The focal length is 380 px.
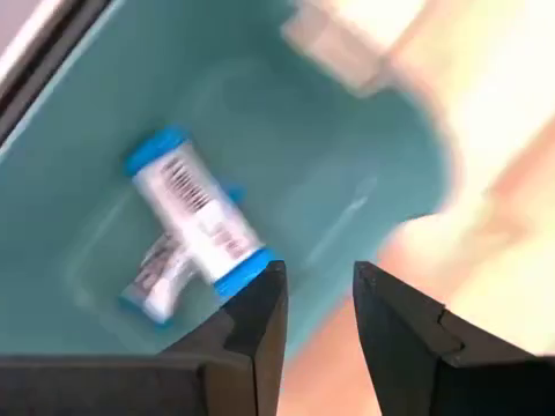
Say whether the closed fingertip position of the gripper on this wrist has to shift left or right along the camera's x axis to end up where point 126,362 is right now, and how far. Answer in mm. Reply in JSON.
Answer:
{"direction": "left", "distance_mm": 27}

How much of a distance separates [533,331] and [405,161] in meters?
0.128

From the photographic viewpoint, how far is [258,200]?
0.221 metres

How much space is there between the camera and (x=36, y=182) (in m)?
0.173

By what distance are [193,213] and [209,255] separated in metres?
0.025

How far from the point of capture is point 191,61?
0.196 metres

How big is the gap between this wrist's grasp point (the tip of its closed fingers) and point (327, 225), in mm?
112

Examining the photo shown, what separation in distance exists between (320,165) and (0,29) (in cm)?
20.9

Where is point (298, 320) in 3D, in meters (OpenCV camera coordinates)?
(0.012, 0.064, 0.213)

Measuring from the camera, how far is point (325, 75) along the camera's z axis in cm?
21.7

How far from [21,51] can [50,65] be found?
1.9cm

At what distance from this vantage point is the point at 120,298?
0.226 m

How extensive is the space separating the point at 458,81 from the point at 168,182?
0.175 m

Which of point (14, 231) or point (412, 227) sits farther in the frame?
point (412, 227)

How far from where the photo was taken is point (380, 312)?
8.1 cm

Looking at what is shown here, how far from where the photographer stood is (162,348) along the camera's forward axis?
226 mm

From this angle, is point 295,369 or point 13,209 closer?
point 13,209

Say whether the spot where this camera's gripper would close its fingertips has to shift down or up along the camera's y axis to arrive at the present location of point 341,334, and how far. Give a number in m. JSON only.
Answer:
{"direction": "down", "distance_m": 0.056}

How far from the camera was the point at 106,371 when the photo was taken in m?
0.035

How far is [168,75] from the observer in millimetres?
191

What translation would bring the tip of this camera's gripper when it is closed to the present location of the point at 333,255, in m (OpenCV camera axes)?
(0.020, 0.008, 0.111)

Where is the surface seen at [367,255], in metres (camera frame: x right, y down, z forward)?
(0.051, 0.028, 0.214)

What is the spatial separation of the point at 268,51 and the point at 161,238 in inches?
4.83

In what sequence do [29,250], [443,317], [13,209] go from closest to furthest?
[443,317]
[13,209]
[29,250]

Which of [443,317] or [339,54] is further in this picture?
[339,54]

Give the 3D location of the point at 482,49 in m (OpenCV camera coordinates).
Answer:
(0.118, -0.092, 0.212)

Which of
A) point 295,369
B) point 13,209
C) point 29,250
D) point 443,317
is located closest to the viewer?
point 443,317
